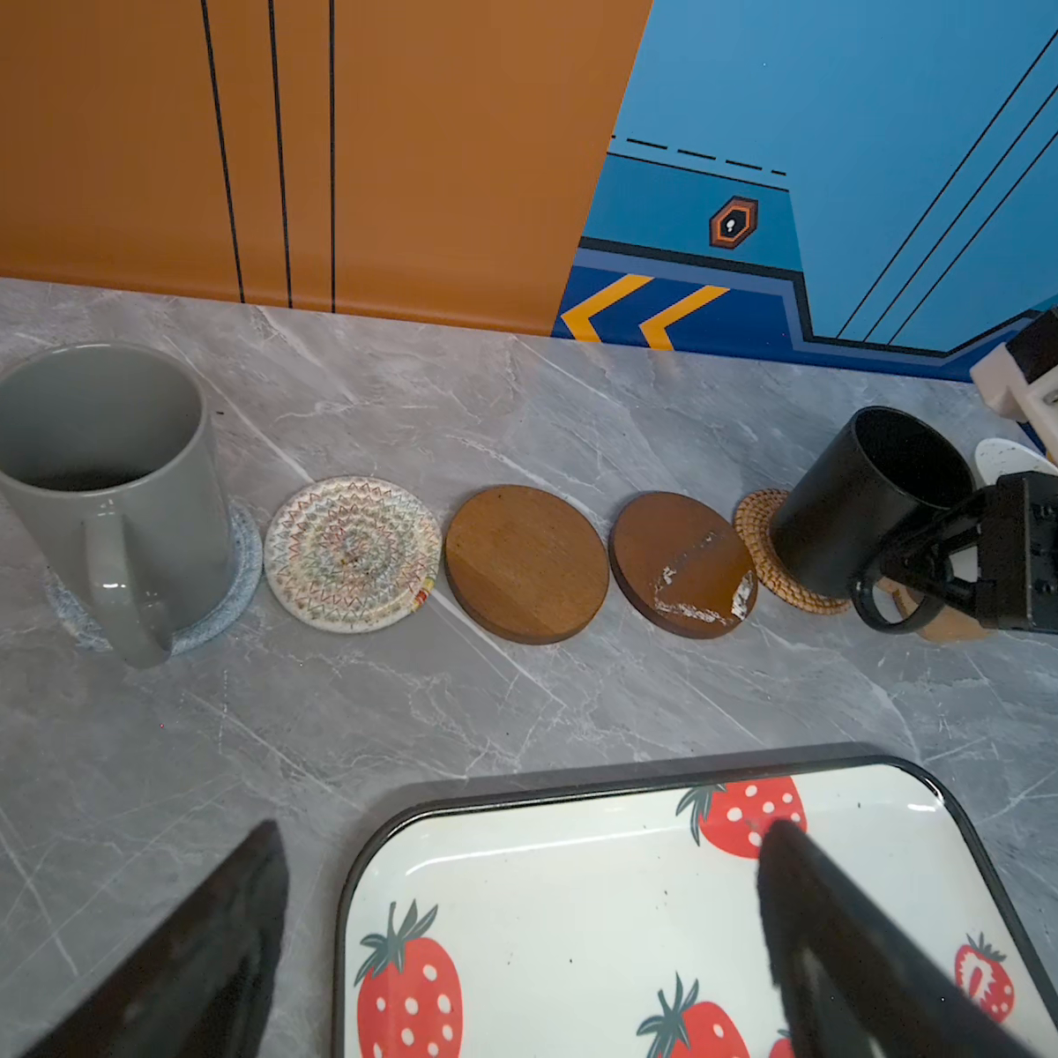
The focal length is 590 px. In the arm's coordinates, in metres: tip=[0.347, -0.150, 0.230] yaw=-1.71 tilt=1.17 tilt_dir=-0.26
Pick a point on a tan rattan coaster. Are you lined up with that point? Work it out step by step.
Tan rattan coaster: at (761, 504)
Spot straight below the gripper: (390, 978)
Error right in the picture ≈ 0.258 m
Error up in the picture ≈ 0.293 m
Picture right, in the arm's axes = (cos(yaw), sin(yaw)) = (cos(-1.71), sin(-1.71)) = (-0.139, -0.990)
Picture up, in the arm's axes = (-sin(yaw), cos(yaw)) = (0.990, -0.139)
Move = error right · picture right + error up · picture up = 0.258 · (-0.139, -0.990) + 0.293 · (0.990, -0.139) = (0.254, -0.296) m
New position = tip + move = (0.347, -0.150) + (0.254, -0.296) = (0.601, -0.446) m
Length of the move = √(0.254² + (-0.296)²) = 0.390 m
Lined up (within 0.02 m)? 0.390 ≥ 0.02, so no
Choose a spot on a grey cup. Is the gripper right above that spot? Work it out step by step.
Grey cup: at (97, 450)
Spot straight below the gripper: (390, 978)
Error right in the picture ≈ -0.167 m
Error up in the picture ≈ 0.183 m
Picture right, in the arm's axes = (cos(yaw), sin(yaw)) = (cos(-1.71), sin(-1.71)) = (-0.139, -0.990)
Picture up, in the arm's axes = (-sin(yaw), cos(yaw)) = (0.990, -0.139)
Move = error right · picture right + error up · picture up = -0.167 · (-0.139, -0.990) + 0.183 · (0.990, -0.139) = (0.204, 0.140) m
New position = tip + move = (0.347, -0.150) + (0.204, 0.140) = (0.551, -0.010) m
Length of the move = √(0.204² + 0.140²) = 0.247 m
Lined up (within 0.02 m)? 0.247 ≥ 0.02, so no
